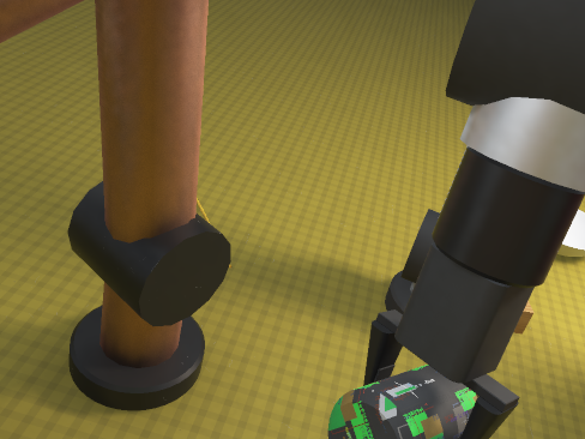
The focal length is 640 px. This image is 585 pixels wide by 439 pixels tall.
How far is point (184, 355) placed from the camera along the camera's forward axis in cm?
71.2

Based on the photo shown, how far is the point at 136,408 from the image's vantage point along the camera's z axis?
2.224ft

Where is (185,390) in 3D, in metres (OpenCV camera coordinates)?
(-0.115, 0.185, 0.706)

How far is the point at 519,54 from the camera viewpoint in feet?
0.941

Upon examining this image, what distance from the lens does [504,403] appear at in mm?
344

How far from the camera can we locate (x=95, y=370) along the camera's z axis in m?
0.674

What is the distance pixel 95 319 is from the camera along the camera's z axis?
0.730m

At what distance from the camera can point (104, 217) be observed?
613 mm

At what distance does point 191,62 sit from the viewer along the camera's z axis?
499 millimetres

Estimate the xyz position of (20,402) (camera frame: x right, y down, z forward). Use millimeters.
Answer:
(-271, 183, 668)

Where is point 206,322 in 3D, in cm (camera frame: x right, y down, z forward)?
(-10.6, 12.8, 81.0)

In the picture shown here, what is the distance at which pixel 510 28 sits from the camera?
28.3 centimetres
